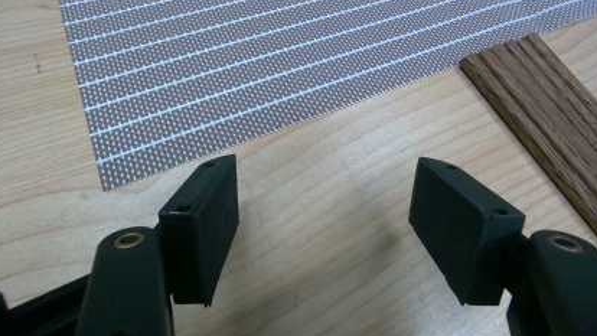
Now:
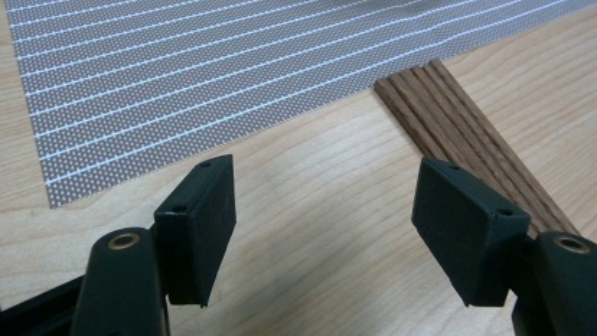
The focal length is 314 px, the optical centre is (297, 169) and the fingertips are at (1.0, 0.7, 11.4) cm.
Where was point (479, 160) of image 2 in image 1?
[595, 154]
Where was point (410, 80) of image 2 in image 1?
[504, 57]
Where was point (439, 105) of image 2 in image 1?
[541, 88]
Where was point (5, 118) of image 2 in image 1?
[53, 89]
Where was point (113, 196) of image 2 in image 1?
[170, 180]
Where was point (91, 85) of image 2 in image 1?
[136, 57]
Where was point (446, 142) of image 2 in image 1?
[553, 131]
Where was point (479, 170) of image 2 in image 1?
[594, 165]
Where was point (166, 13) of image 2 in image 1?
out of view
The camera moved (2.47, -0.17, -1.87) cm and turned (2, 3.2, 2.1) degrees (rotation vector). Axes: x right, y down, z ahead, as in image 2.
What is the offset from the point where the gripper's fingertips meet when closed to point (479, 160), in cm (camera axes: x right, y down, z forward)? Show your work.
Match in image 1: (595, 154)
Lens distortion: small
Corrected for the turn = (595, 154) rotated by (-2, -3.2, -2.1) degrees = (562, 155)
Disparity in x = 562 − 479 = 83 px
Pixels from centre = 562 − 297 = 265 px
Depth = (focal length × move right − pixels from centre × move ahead) / disparity = (314 × 2.47 − 265 × (-1.87)) / 83 = (775.58 − (-495.55)) / 83 = 1271.13 / 83 = 15.3 cm
Right of the camera = (x − centre x) × depth / focal length = (479 − 297) × 15.3 / 314 = 8.9 cm
Down from the camera = (y − centre y) × depth / focal length = (160 − 169) × 15.3 / 314 = -0.4 cm
From the fingertips = (right, down, depth) − fingertips = (8.9, -0.4, 15.3) − (1.0, 0.7, 11.4) = (7.9, -1.1, 3.9) cm
If I closed now, would that point be between the fingertips? no
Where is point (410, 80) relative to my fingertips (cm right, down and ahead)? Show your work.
Match in image 1: (504, 57)
Lens distortion: small
Corrected for the turn = (504, 57) rotated by (-2, -3.2, -2.1) degrees = (474, 66)
Disparity in x = 474 − 410 = 64 px
Pixels from centre = 474 − 297 = 177 px
Depth = (focal length × move right − pixels from centre × move ahead) / disparity = (314 × 2.47 − 177 × (-1.87)) / 64 = (775.58 − (-330.99)) / 64 = 1106.57 / 64 = 17.3 cm
Right of the camera = (x − centre x) × depth / focal length = (410 − 297) × 17.3 / 314 = 6.2 cm
Down from the camera = (y − centre y) × depth / focal length = (80 − 169) × 17.3 / 314 = -4.9 cm
From the fingertips = (right, down, depth) − fingertips = (6.2, -4.9, 17.3) − (1.0, 0.7, 11.4) = (5.2, -5.6, 5.9) cm
If I closed now, would that point be between the fingertips? no
